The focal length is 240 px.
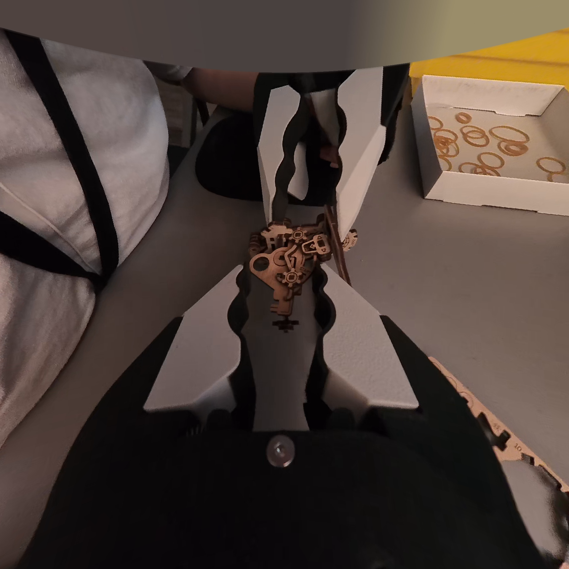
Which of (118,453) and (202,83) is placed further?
(202,83)

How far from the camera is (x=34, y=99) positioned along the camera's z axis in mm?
127

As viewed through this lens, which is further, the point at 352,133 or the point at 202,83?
the point at 202,83

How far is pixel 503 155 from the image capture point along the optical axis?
0.920ft

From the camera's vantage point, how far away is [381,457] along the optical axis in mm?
49

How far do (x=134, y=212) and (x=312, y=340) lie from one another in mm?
179

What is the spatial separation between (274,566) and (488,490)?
4.4cm

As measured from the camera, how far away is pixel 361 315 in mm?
93

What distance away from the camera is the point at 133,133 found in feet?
0.603

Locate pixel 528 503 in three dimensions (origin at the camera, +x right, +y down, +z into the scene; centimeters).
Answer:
(14.0, 12.5, 13.7)

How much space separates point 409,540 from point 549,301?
0.825 feet

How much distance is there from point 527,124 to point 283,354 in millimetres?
429

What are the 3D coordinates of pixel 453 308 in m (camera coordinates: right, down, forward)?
(0.136, 0.020, 0.192)

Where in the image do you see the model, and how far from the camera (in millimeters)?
(283,261), 140 millimeters

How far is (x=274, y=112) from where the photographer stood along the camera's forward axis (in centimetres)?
15.8

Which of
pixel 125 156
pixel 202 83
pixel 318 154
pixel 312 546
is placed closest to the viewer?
pixel 312 546

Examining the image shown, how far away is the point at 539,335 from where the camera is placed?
0.182m

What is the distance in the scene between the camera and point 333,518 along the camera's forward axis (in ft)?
0.136
